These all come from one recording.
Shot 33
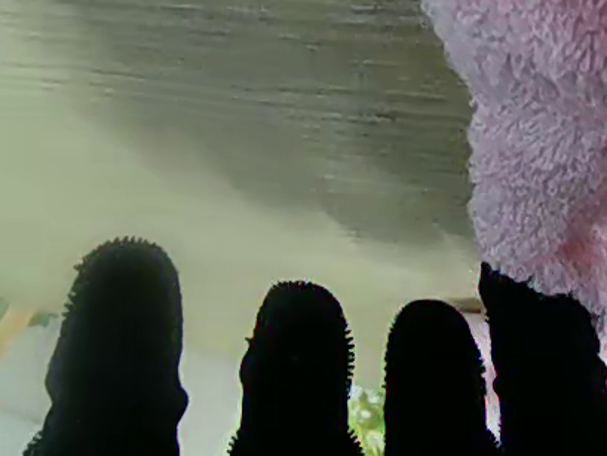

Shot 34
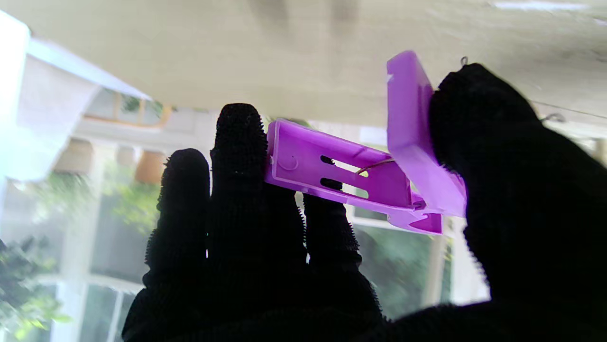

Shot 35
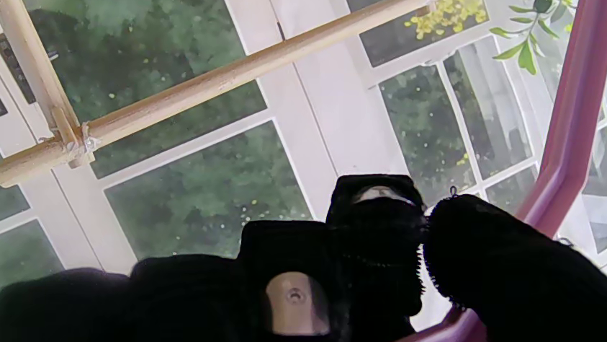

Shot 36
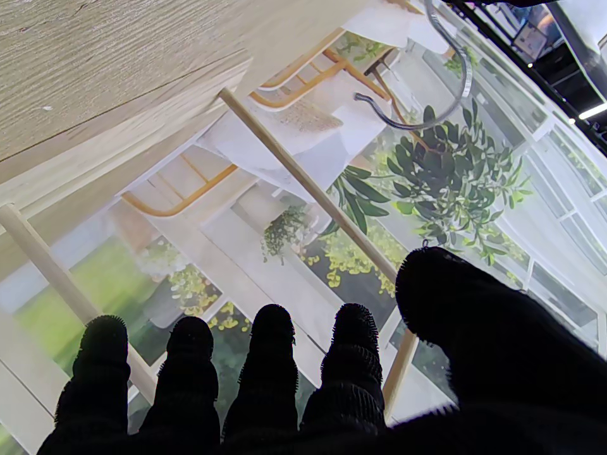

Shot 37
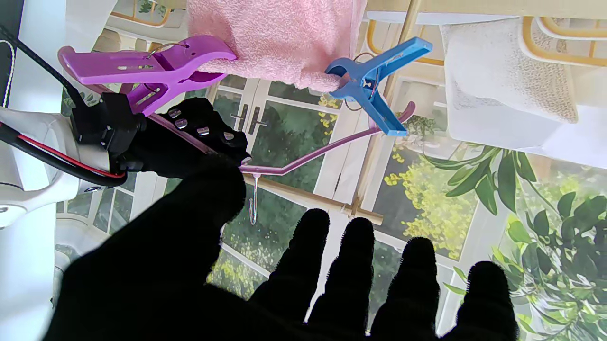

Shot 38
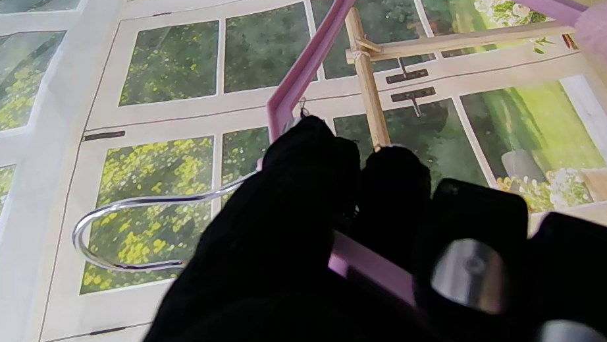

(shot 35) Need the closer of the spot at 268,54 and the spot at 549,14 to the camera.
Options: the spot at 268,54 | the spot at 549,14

the spot at 268,54

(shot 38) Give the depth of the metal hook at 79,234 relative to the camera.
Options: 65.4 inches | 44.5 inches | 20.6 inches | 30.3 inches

20.6 inches

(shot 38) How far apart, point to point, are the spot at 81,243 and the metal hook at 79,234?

0.6 inches

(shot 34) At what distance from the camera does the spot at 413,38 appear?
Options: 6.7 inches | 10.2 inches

10.2 inches

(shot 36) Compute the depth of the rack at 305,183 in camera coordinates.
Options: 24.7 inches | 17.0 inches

17.0 inches

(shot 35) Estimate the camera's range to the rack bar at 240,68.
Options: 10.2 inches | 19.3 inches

10.2 inches

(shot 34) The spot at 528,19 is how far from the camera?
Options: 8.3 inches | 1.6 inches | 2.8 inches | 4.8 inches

8.3 inches

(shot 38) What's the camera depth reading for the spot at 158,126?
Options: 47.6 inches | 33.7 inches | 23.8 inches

23.8 inches

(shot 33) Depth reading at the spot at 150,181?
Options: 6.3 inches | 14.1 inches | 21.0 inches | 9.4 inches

9.4 inches

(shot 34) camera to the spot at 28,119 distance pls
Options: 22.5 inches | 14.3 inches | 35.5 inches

22.5 inches

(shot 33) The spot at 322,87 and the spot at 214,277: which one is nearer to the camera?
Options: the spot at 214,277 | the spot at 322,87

the spot at 322,87

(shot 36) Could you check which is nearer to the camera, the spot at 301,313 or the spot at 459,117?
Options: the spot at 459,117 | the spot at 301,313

the spot at 301,313

